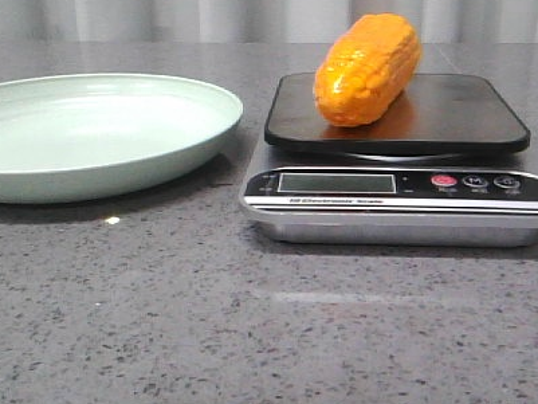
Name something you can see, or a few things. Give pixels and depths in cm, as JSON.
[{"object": "orange corn cob", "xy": [364, 73], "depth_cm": 31.7}, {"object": "silver black kitchen scale", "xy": [314, 181], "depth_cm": 32.2}]
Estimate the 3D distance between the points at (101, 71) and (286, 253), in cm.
57.0
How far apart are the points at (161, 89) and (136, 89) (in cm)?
1.9
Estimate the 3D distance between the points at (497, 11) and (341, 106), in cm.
58.9
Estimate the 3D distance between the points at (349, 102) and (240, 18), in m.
0.514
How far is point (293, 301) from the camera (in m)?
0.293
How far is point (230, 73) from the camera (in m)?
0.780
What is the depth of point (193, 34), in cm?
81.8
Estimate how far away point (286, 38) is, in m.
0.796
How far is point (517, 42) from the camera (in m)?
0.823
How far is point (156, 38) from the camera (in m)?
0.835
